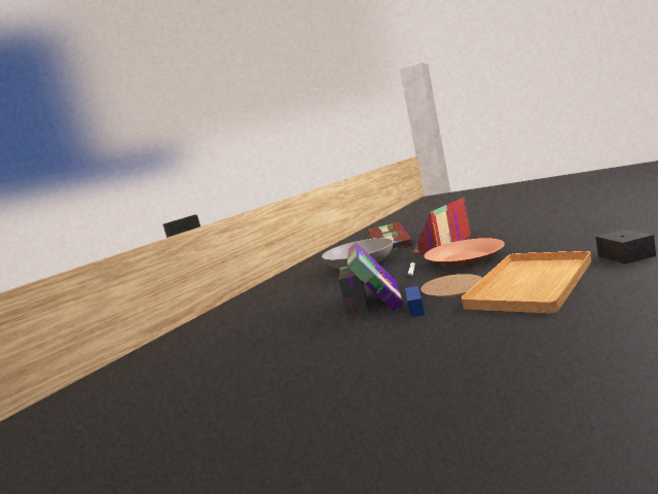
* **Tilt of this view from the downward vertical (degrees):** 79
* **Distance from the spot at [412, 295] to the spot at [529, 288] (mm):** 174
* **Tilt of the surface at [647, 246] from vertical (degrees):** 0
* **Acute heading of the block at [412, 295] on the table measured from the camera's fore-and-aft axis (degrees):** 9
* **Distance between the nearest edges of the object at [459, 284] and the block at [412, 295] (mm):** 19
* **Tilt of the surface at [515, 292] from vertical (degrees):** 90
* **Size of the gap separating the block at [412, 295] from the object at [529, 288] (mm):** 57
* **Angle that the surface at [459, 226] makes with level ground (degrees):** 90
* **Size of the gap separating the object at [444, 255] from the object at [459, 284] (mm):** 31
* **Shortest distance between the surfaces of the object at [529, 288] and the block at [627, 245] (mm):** 20
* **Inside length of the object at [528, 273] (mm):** 218
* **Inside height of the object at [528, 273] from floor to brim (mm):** 14
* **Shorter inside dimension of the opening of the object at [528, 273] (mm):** 128
